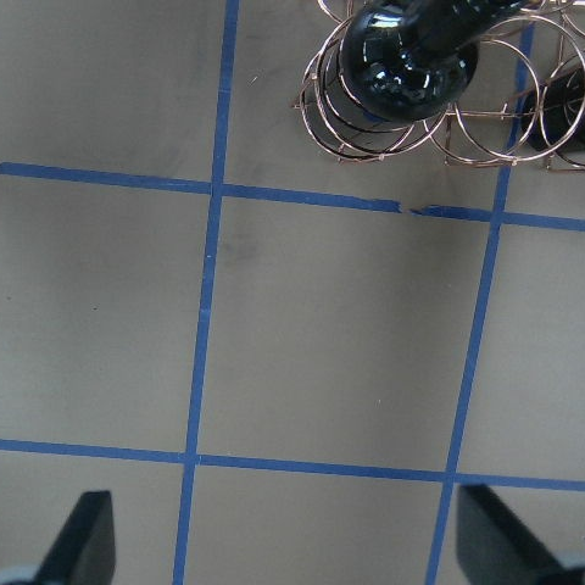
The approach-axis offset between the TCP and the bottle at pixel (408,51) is 129 millimetres.
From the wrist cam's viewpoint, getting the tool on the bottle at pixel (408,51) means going up.
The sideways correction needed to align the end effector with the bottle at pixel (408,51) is 70 millimetres right.
